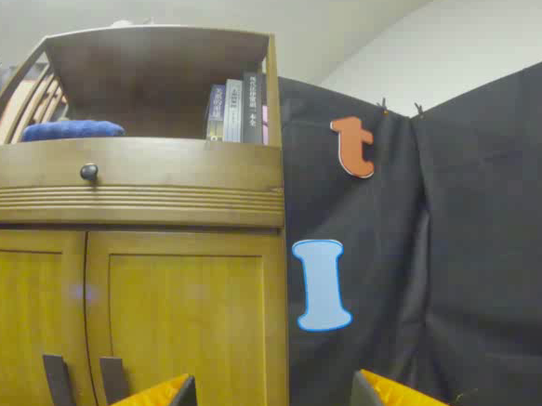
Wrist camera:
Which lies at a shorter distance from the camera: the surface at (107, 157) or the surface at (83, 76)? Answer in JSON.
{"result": "surface at (107, 157)"}

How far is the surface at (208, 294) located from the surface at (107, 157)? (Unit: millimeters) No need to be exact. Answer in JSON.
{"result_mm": 270}

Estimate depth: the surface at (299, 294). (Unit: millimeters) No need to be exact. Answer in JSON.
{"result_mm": 809}

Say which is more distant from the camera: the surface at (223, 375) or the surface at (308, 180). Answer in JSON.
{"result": "surface at (308, 180)"}

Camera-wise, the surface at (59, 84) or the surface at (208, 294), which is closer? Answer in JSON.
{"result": "surface at (208, 294)"}

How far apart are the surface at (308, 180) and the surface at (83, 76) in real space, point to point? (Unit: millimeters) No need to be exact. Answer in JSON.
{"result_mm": 814}

